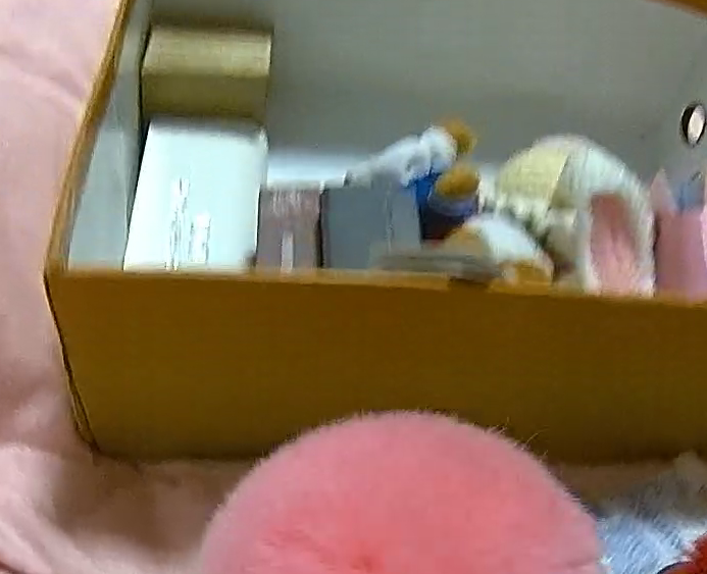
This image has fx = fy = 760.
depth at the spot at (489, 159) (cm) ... 40.7
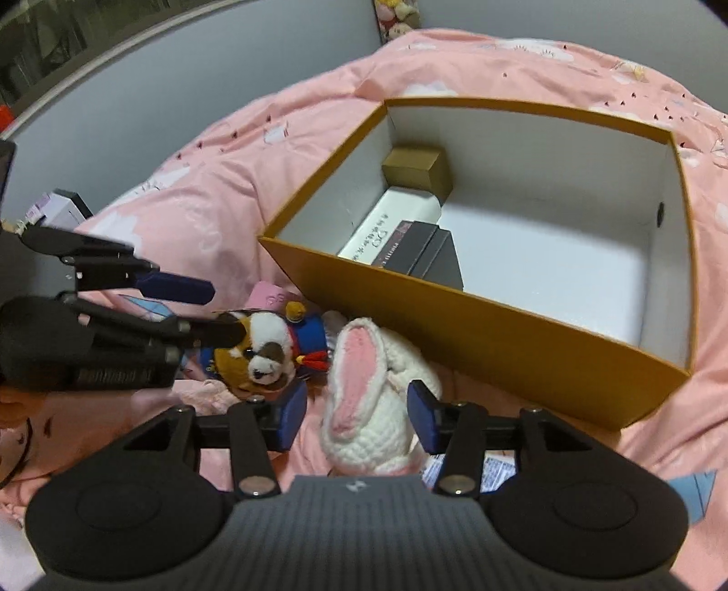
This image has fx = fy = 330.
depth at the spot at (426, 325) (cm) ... 22.1
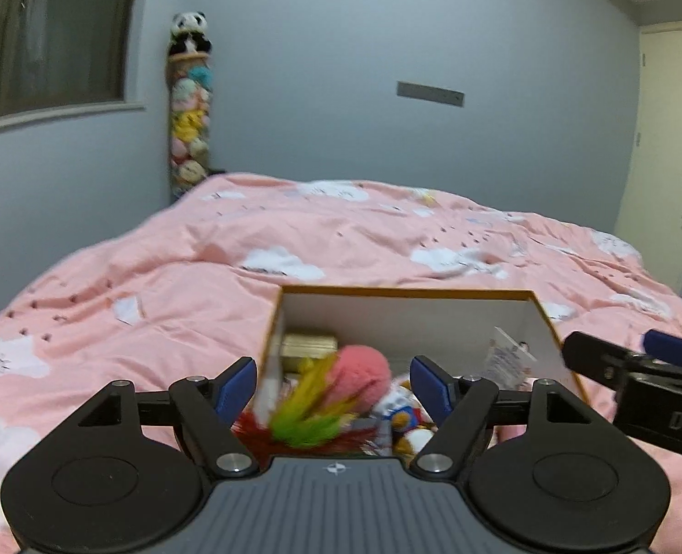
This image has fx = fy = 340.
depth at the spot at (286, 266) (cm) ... 57.8
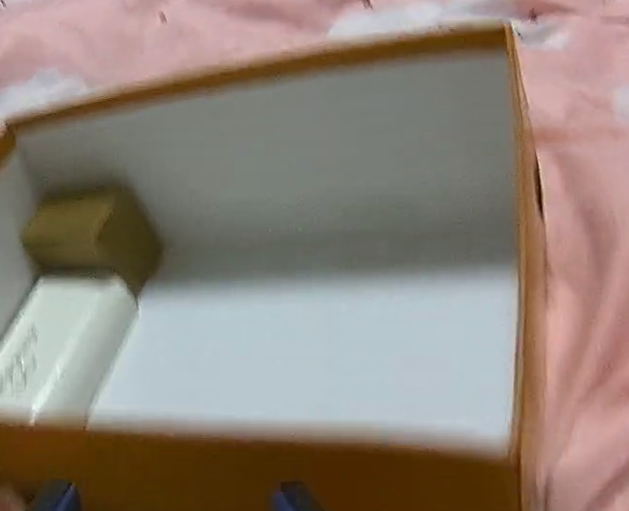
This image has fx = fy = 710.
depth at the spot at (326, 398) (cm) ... 33.1
